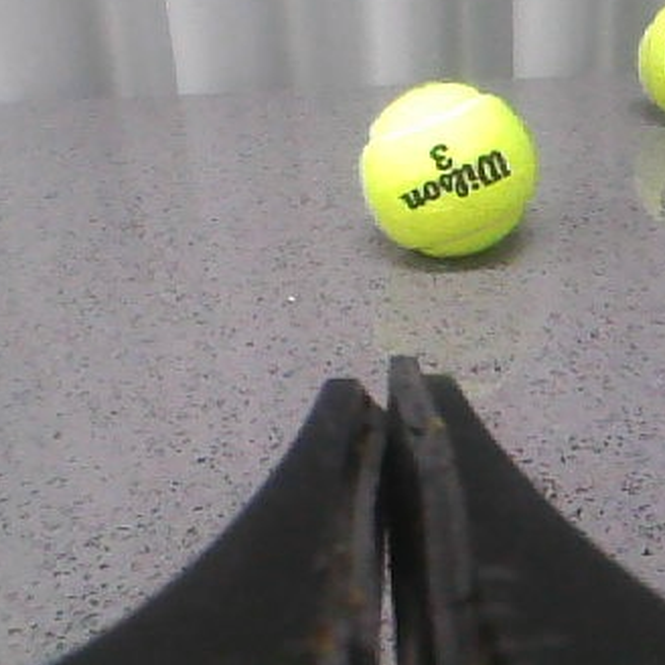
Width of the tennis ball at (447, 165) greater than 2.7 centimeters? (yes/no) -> yes
